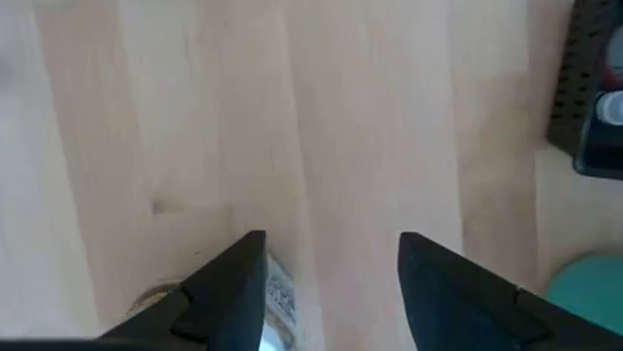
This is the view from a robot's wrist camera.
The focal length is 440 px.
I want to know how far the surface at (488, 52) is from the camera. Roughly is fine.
10 inches
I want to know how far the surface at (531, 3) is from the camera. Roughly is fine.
10 inches
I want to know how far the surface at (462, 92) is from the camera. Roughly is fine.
10 inches
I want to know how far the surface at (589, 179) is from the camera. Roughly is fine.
11 inches
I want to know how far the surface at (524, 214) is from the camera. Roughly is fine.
11 inches
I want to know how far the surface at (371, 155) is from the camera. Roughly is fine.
11 inches
